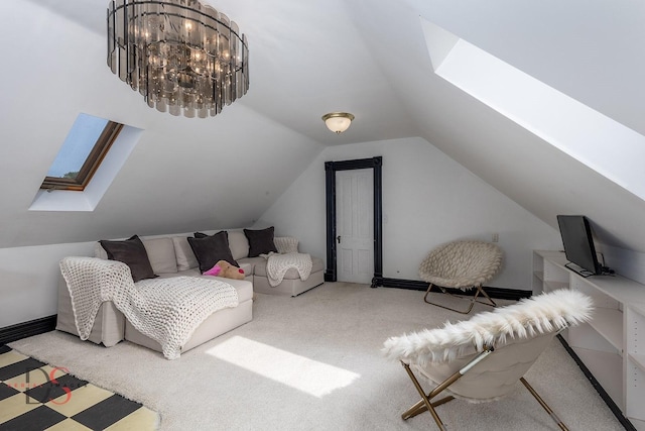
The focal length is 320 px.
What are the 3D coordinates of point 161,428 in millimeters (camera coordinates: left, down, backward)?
(916, 1212, -1818)

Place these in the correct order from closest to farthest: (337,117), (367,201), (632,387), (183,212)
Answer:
1. (632,387)
2. (337,117)
3. (183,212)
4. (367,201)

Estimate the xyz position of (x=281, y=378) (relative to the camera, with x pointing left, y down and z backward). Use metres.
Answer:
(0.30, 1.19, -2.35)

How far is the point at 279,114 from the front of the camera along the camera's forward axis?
3.77 metres

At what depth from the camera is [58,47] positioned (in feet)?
6.50

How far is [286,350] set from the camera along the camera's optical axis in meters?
2.80

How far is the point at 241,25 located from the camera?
2.02 meters

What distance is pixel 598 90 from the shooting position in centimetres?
99

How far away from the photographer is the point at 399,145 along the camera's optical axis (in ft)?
16.5

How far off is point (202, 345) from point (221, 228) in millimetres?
2914

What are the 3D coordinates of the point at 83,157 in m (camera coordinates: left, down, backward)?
(2.41, -0.58, -3.21)

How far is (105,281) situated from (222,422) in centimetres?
179

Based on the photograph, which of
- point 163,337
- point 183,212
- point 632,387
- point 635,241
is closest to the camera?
point 632,387

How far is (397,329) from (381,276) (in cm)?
189

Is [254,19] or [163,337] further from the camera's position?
[163,337]

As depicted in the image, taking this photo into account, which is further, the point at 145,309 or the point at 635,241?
the point at 145,309

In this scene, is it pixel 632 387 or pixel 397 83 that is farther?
pixel 397 83

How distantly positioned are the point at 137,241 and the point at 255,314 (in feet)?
5.25

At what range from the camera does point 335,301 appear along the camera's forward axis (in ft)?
14.2

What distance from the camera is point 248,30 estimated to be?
6.80 feet

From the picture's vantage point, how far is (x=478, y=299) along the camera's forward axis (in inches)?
170

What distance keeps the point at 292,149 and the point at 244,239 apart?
1736 millimetres

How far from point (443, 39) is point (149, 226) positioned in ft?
13.3
